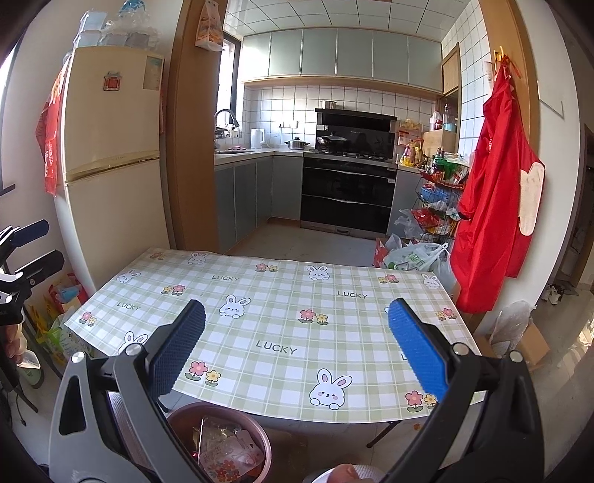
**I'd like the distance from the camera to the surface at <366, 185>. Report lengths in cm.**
I'd estimate 206.9 cm.

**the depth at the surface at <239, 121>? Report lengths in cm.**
It's 250.6 cm away.

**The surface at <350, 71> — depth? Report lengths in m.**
It's about 1.839 m away.

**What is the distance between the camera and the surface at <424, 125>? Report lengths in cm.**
It's about 209.2 cm away.

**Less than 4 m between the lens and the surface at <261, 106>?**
yes

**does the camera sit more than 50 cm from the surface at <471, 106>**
yes

